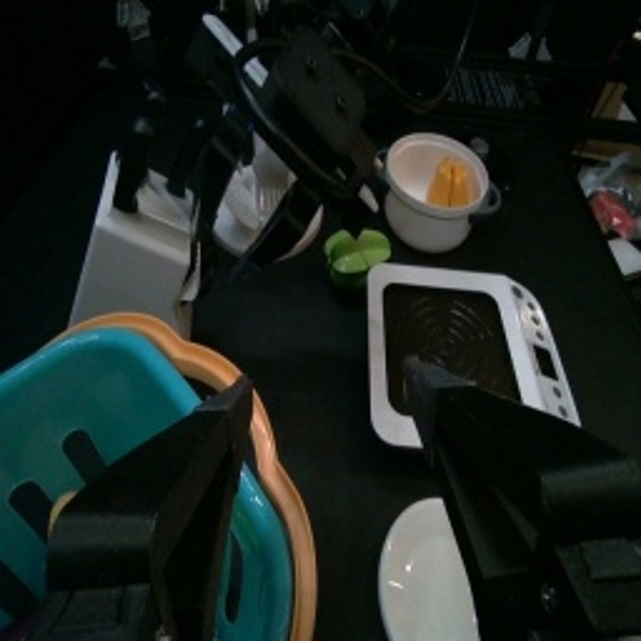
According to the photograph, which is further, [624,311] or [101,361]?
[624,311]

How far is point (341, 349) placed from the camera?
15.05 inches

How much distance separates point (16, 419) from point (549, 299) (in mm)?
474

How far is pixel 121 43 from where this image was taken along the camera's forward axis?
2.278 feet

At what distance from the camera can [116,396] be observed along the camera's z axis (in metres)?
0.229

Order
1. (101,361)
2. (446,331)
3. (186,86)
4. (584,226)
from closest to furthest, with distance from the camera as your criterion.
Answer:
1. (101,361)
2. (446,331)
3. (584,226)
4. (186,86)

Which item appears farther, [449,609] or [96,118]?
[96,118]

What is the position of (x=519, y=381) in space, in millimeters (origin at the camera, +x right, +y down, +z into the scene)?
(175, 39, 346)

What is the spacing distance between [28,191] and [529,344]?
58.9 cm

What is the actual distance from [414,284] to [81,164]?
1.471ft

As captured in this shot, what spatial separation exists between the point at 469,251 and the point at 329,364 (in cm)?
21.1

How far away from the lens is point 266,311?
0.402m

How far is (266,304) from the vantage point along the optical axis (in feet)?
1.335

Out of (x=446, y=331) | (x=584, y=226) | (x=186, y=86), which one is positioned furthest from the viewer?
(x=186, y=86)

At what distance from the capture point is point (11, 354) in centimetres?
36.3

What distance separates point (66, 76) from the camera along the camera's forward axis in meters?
0.581

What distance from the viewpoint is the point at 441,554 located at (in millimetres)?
280

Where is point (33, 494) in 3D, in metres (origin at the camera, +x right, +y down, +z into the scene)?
(-0.171, 0.076, 0.230)

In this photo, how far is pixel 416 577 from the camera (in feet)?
0.888

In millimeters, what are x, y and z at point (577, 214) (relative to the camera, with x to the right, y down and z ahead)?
(332, -107, 506)

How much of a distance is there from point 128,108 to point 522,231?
22.56 inches

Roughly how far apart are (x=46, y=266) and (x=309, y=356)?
29.9 cm

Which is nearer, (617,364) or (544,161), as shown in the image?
(617,364)
